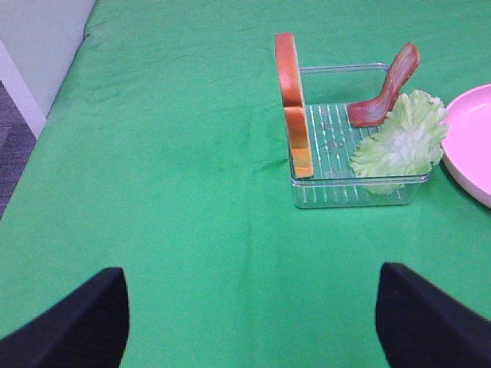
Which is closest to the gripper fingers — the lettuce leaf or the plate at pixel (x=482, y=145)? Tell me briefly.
The lettuce leaf is the closer one.

